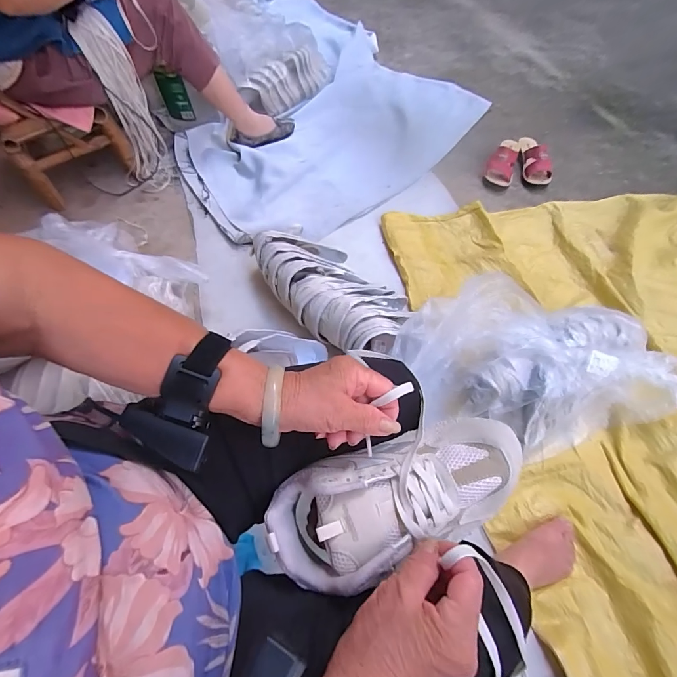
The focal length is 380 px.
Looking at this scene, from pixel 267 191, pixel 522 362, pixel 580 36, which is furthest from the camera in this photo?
pixel 580 36

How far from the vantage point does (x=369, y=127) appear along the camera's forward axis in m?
1.345

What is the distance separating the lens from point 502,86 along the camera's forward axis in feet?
4.940

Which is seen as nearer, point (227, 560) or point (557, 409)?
point (227, 560)

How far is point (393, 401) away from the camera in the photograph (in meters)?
0.321

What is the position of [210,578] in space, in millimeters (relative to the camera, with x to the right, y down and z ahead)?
(-102, 191, 300)

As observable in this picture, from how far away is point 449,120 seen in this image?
4.457ft

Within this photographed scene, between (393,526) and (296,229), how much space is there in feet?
2.642

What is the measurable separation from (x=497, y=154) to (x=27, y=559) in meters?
1.347

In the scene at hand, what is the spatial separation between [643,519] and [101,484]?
2.841ft

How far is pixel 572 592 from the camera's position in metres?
0.646

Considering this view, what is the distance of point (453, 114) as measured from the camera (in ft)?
4.468

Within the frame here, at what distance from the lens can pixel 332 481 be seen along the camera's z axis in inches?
12.65

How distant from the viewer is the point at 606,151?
131.6cm

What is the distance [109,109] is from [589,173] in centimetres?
147.5

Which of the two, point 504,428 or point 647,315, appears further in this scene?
point 647,315

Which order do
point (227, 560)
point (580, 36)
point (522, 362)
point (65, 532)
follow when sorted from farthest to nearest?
1. point (580, 36)
2. point (522, 362)
3. point (227, 560)
4. point (65, 532)

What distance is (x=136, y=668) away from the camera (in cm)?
21.6

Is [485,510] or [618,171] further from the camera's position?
[618,171]

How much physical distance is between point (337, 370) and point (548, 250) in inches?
38.35

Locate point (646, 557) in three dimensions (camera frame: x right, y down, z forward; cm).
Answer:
(53.2, 37.9, 65.1)

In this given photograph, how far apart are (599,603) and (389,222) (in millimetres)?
926

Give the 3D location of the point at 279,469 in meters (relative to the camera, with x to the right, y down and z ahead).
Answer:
(-0.057, 0.126, 0.364)
